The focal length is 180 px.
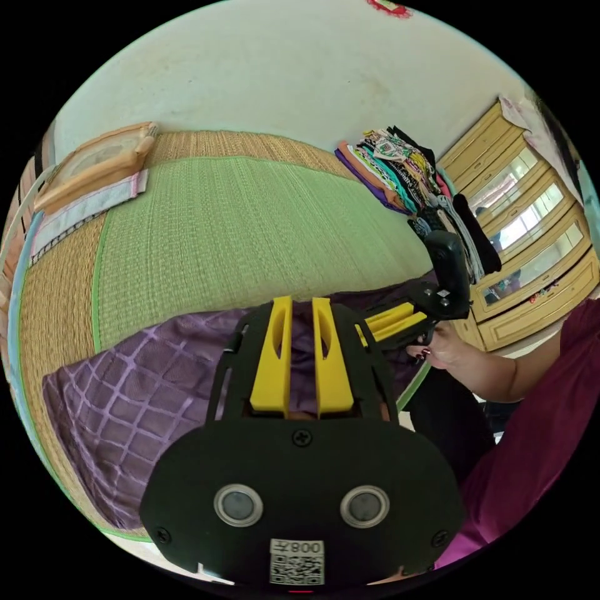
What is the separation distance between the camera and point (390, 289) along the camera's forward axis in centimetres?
51.3

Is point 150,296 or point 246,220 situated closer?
point 150,296

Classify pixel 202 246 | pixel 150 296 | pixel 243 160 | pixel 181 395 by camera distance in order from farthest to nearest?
pixel 243 160 → pixel 202 246 → pixel 150 296 → pixel 181 395

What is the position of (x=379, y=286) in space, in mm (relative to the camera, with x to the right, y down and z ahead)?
(240, -62, 520)

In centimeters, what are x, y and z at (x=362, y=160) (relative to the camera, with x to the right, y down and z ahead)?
(37.1, -91.2, 84.0)

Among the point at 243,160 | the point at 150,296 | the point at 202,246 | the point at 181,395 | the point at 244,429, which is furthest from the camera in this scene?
the point at 243,160

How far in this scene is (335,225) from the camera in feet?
1.807

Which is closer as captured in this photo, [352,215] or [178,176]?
[178,176]

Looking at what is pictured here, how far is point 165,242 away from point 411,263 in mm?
896

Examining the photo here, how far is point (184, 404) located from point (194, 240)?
31.7cm

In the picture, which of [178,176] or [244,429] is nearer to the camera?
[244,429]

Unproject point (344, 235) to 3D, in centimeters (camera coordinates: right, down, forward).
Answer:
(13.6, -23.3, 54.8)

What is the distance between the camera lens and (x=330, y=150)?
92.8 cm

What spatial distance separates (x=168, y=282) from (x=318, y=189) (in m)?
0.628

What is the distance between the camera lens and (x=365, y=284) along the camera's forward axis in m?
0.494

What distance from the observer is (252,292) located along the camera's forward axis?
34.1 cm

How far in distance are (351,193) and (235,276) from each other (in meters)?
0.733

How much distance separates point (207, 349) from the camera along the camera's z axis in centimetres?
22.7

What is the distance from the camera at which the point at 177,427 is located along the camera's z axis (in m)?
0.172

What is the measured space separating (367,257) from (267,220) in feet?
1.126

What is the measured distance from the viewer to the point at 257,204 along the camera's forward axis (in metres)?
0.442

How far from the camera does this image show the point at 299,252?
1.423 ft

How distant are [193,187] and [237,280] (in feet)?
1.102
